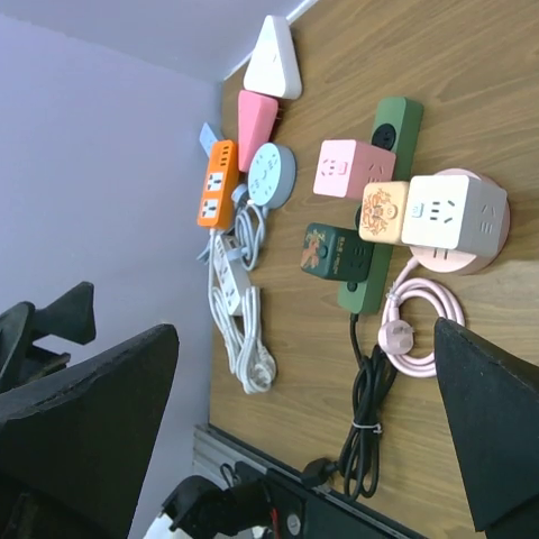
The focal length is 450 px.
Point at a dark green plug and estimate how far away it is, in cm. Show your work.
Position in the image: (336, 255)
Edge pixels: (303, 247), (370, 260)
Size in pixels = √((370 - 303)² + (260 - 247)²) = 68 px
Actual size ≈ 7.4 cm
Distance from the camera = focal length · actual size / size in pixels = 450 · 7.4 / 68 = 49.0 cm
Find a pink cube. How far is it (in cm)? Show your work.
Position in the image: (348, 163)
Edge pixels: (318, 164), (391, 176)
Size in pixels = √((391 - 318)² + (176 - 164)²) = 74 px
Actual size ≈ 7.9 cm
Distance from the camera = focal length · actual size / size in pixels = 450 · 7.9 / 74 = 48.0 cm
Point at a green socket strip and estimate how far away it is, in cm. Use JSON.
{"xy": [399, 117], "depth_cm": 47.7}
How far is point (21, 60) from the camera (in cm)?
75.3
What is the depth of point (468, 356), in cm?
11.5
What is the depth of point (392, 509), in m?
0.484
